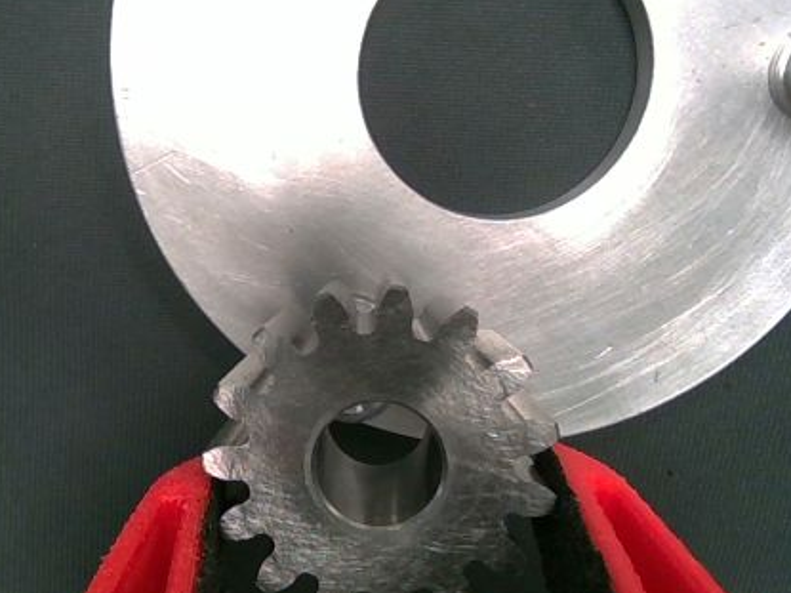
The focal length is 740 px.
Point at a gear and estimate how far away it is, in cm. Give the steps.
Location: (393, 529)
Endpoints: (261, 588), (488, 333)
Span in the image = sqrt((488 - 261)^2 + (588 - 333)^2) = 341 px
Physical span ≈ 4.1 cm
Distance = focal length * physical span / span in the image = 740 * 4.1 / 341 = 8.9 cm
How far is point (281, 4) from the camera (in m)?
0.122
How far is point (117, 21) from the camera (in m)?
0.122
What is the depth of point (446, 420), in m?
0.084
